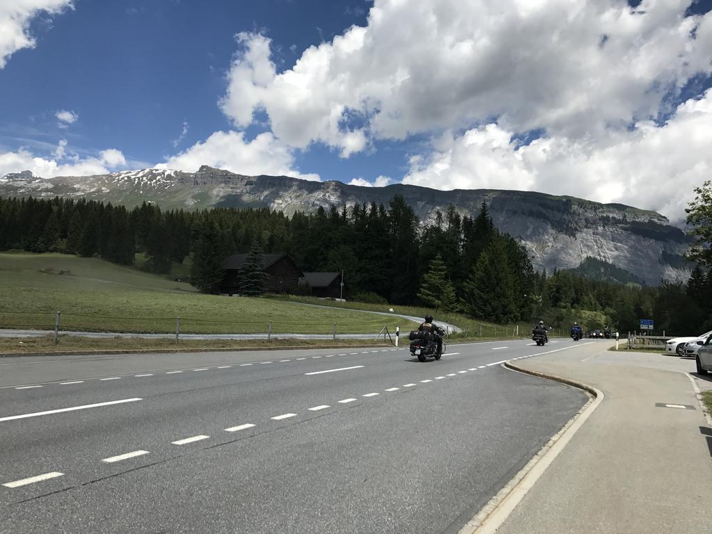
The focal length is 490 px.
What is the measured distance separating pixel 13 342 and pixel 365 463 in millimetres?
16685

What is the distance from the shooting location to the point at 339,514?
163 inches

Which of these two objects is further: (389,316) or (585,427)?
(389,316)

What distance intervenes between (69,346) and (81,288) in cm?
5198

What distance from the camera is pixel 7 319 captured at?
22.6 meters

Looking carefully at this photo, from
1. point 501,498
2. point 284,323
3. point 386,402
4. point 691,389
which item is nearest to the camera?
point 501,498

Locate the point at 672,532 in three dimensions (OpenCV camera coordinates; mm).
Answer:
(2457, 2068, 3834)

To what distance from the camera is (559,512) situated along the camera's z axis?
4254 millimetres

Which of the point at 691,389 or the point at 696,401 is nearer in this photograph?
the point at 696,401

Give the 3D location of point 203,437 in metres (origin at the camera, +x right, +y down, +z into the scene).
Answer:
(-2.02, 2.25, 6.53)

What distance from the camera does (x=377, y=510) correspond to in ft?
14.0

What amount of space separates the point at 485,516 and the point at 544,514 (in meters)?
0.50

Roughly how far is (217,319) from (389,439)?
96.8 ft

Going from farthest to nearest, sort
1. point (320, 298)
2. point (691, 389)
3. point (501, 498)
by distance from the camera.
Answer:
point (320, 298) → point (691, 389) → point (501, 498)

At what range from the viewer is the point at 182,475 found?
4.95 metres

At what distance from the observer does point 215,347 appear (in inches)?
837

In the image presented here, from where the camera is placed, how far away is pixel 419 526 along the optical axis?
13.1 ft

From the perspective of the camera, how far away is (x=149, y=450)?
5809 mm

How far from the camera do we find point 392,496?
4.64 meters

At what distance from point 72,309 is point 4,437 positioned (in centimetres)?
2942

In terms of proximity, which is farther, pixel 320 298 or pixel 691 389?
pixel 320 298

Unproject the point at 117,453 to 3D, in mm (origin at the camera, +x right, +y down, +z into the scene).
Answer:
(-2717, 2124, 5609)

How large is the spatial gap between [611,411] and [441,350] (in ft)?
41.2
